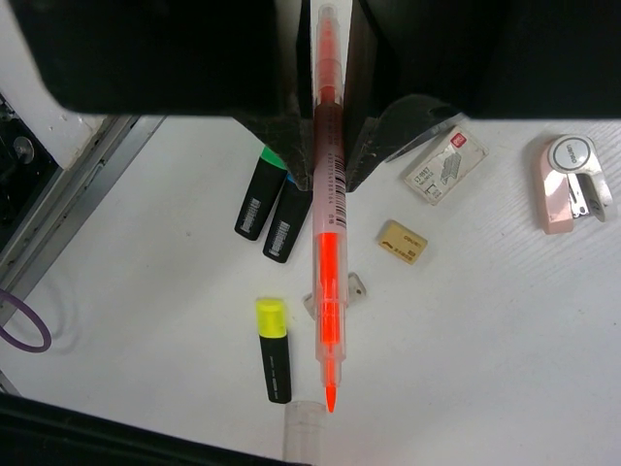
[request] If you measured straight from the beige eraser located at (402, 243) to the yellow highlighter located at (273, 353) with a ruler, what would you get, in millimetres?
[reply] distance from the beige eraser located at (402, 243) to the yellow highlighter located at (273, 353) is roughly 159 mm
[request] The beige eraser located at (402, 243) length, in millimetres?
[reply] The length of the beige eraser located at (402, 243) is about 35 mm.
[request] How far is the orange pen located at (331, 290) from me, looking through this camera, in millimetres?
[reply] Measured from the camera, the orange pen located at (331, 290) is 97 mm away.
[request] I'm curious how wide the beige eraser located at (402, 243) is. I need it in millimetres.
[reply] The beige eraser located at (402, 243) measures 24 mm across.
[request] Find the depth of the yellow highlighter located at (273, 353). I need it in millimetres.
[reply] The yellow highlighter located at (273, 353) lies at roughly 352 mm from the camera.
